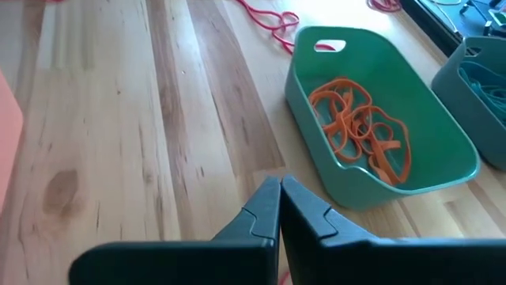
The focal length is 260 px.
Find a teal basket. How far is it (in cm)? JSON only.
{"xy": [369, 62], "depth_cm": 25.2}
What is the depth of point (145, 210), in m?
0.163
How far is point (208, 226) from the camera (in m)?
0.168
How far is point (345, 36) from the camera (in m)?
0.235
